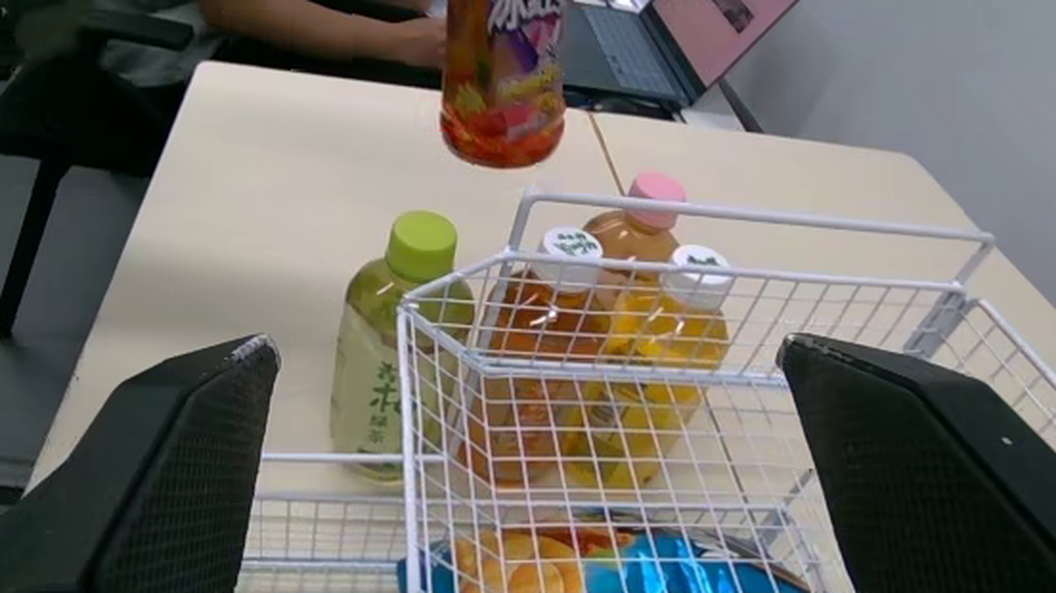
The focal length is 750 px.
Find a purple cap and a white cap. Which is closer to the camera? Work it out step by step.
Purple cap: pixel (659, 184), depth: about 41.0 cm
White cap: pixel (689, 293), depth: about 35.9 cm
Comparison: 35.9 < 41.0
Answer: white cap
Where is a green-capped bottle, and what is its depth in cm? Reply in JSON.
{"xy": [366, 404], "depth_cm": 37.3}
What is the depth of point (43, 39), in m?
0.370
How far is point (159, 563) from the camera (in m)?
0.065
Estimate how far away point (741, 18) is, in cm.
122.8
